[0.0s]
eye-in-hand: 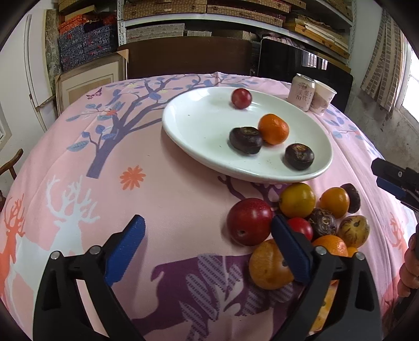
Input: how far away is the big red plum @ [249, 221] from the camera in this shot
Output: 11.1 cm
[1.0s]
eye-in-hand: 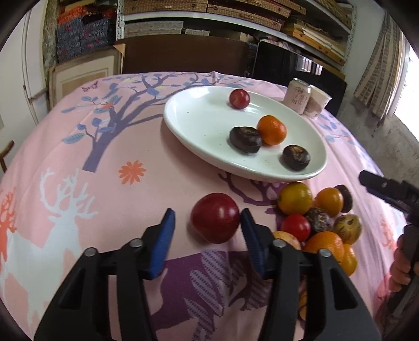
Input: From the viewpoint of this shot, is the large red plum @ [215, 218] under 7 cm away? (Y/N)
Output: N
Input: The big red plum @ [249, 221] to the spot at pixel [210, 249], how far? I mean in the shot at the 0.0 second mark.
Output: 4.4 cm
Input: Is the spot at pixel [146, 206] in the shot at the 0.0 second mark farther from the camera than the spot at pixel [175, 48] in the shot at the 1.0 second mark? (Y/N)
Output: N
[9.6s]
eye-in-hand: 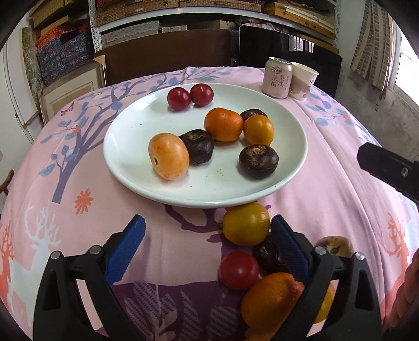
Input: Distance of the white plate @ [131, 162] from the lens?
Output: 16.9 cm
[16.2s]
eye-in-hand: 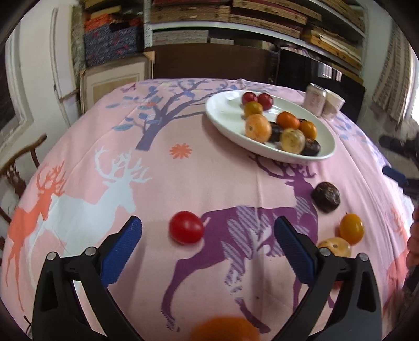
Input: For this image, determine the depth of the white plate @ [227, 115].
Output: 30.3 cm
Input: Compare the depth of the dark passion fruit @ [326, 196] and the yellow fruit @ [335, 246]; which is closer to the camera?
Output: the yellow fruit
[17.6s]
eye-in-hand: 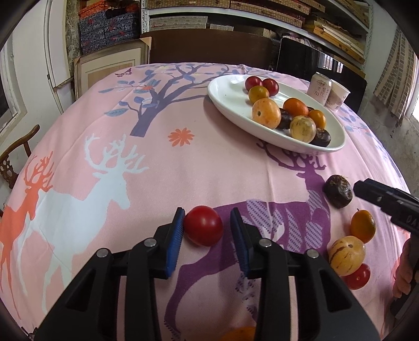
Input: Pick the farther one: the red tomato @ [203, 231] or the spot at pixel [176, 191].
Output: the spot at pixel [176, 191]
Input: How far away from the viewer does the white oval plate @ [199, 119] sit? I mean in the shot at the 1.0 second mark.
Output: 25.0 cm
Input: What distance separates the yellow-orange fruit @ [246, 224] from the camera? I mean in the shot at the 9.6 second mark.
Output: 11.0 cm
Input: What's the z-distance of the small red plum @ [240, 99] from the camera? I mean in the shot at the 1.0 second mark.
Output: 28.0 cm
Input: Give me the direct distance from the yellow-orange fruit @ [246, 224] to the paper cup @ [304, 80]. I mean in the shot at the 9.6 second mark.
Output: 35.3 cm
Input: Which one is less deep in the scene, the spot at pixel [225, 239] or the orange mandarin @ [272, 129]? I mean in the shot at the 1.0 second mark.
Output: the spot at pixel [225, 239]
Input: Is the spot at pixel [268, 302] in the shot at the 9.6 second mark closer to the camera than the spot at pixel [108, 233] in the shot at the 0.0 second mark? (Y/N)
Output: Y
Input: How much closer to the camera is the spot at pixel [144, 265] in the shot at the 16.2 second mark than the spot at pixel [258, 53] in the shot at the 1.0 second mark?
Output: 67.5 cm
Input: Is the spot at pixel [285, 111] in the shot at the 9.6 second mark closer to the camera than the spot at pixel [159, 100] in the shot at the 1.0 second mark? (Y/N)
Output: Y
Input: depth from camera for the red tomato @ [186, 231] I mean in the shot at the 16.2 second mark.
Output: 12.5 cm
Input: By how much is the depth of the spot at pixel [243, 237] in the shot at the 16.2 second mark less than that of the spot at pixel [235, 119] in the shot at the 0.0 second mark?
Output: 11.8 cm
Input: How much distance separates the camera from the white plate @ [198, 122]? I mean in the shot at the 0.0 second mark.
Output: 24.6 cm
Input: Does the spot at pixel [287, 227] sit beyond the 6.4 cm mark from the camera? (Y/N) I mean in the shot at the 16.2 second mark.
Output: Y
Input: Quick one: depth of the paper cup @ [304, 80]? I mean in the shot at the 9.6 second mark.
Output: 27.3 cm
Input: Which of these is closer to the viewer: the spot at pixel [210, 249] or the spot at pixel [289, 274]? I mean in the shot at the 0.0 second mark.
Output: the spot at pixel [289, 274]
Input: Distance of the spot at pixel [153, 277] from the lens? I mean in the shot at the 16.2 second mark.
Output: 11.2 cm
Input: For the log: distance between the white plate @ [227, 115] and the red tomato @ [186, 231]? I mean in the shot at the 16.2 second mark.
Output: 24.7 cm
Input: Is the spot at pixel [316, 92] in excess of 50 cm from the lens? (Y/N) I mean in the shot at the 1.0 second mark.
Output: N
